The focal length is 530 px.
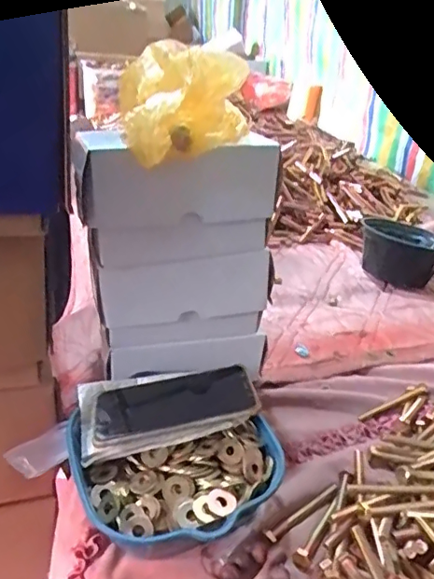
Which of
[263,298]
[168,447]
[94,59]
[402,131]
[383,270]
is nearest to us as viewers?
[168,447]

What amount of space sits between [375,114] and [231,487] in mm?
1402

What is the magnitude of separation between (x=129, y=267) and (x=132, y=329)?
84 mm

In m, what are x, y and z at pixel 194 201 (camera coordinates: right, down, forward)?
(-0.020, -0.079, 0.478)

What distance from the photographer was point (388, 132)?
5.220 feet

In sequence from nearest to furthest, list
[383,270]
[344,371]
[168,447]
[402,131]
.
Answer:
[168,447]
[344,371]
[383,270]
[402,131]

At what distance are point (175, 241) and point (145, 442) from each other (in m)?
0.189

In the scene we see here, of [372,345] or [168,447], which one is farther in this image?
[372,345]

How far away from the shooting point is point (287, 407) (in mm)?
646

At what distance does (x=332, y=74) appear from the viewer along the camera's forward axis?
1842 mm

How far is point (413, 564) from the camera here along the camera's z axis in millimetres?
430

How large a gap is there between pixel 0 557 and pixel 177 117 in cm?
57.9

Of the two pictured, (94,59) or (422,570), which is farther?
(94,59)

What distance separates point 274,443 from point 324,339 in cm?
30.2

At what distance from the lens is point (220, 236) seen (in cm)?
51.2

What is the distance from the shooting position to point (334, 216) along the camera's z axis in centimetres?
109.4

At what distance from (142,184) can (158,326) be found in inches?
6.73

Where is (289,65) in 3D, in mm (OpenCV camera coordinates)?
(285, -877, 2091)

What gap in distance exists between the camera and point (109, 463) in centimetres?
49.2

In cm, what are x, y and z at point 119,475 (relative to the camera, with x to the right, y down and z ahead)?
(-8.9, 17.2, 48.3)

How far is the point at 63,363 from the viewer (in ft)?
2.188

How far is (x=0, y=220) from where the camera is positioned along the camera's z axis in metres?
0.384
